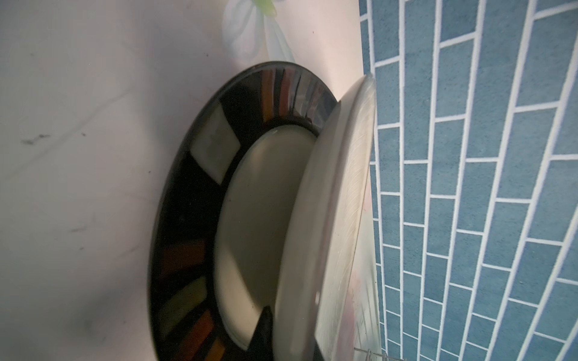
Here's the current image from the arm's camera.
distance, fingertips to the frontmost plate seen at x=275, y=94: 0.111 m
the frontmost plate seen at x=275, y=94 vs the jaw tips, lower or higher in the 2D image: higher
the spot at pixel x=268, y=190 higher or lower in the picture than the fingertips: higher
